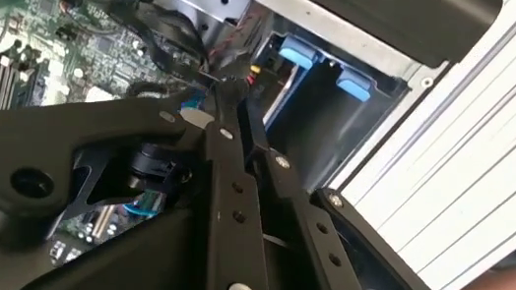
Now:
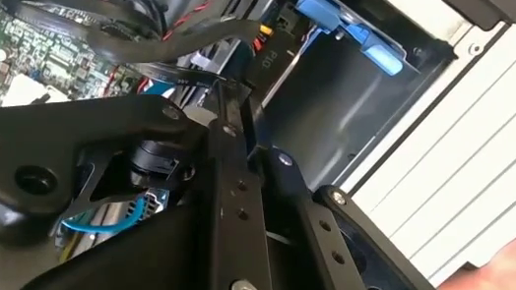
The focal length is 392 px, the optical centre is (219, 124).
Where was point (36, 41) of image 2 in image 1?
[105, 60]
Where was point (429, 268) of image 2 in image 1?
[470, 256]
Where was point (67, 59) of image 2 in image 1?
[128, 73]
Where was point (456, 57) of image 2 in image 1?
[410, 89]
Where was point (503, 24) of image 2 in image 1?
[447, 63]
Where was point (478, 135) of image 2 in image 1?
[512, 130]
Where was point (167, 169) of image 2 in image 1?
moved
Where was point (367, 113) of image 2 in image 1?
[356, 126]
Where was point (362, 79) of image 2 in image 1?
hidden
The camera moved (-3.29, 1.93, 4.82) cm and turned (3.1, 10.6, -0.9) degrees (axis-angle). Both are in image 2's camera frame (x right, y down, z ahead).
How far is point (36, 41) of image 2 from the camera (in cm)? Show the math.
In image 1: (105, 60)
Lens distortion: small
With the camera's turn undone = (105, 60) rotated by (-3.1, -10.6, 0.9) degrees = (23, 75)
Shift in y = 75 - 41 = 34 px
Pixels from centre = 75 - 124 = -49 px
Depth = (focal length × move down - pixels from centre × move ahead) / shift = (392 × 1.93 - (-49) × 4.82) / 34 = (756.56 - (-236.18)) / 34 = 992.74 / 34 = 29.2 cm
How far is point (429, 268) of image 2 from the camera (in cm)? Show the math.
In image 1: (470, 256)
Lens distortion: small
With the camera's turn undone = (470, 256) rotated by (-3.1, -10.6, 0.9) degrees = (379, 270)
Shift in x = 379 - 429 = -50 px
Pixels from centre = 379 - 219 = 160 px
Depth = (focal length × move right - pixels from centre × move ahead) / shift = (392 × (-3.29) - 160 × 4.82) / (-50) = (-1289.68 - 771.2) / (-50) = -2060.88 / (-50) = 41.2 cm
